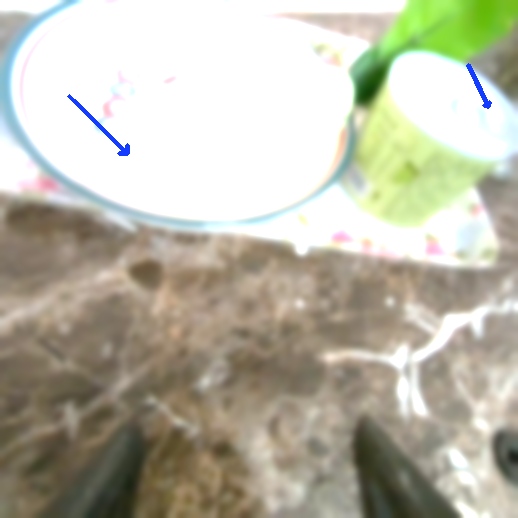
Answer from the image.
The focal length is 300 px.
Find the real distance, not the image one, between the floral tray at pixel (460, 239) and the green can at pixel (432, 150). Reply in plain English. In the real scene, the floral tray at pixel (460, 239) and the green can at pixel (432, 150) are separated by 3.3 inches, point to point.
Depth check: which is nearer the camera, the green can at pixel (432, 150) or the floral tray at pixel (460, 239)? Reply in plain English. Of the green can at pixel (432, 150) and the floral tray at pixel (460, 239), the shallower in depth is the green can.
